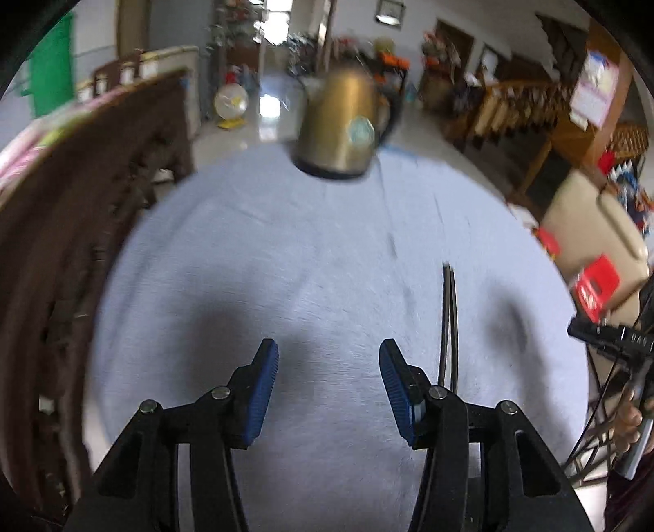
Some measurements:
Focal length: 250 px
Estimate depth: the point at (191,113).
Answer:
1.521 m
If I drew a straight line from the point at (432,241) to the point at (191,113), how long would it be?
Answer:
2.178 m
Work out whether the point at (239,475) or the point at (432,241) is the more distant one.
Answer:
the point at (432,241)
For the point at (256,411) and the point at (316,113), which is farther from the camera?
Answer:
the point at (316,113)
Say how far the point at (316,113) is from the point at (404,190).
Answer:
0.224 m
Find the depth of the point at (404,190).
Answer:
0.459 m
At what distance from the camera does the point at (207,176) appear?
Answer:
0.405 m
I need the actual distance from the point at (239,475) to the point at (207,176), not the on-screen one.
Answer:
0.465 m
